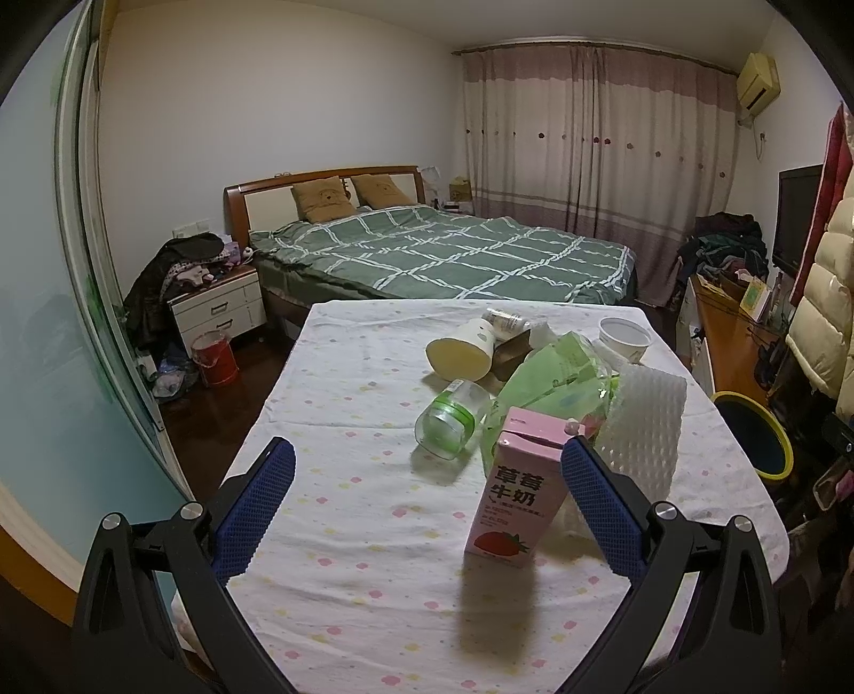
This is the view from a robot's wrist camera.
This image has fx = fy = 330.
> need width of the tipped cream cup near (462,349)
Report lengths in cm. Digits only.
9.1
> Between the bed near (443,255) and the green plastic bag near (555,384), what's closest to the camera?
green plastic bag
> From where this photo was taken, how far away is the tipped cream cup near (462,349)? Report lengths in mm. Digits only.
394
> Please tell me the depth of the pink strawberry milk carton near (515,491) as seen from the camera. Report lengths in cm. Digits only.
17.6
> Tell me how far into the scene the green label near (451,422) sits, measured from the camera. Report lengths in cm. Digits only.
29.3
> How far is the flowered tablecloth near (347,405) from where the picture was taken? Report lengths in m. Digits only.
0.381
